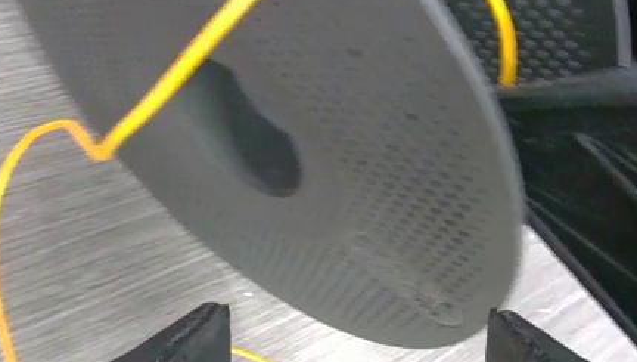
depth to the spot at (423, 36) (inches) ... 5
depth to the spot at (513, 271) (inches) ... 6
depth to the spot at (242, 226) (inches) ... 10
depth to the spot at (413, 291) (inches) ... 8
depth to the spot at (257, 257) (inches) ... 10
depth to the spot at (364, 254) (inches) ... 8
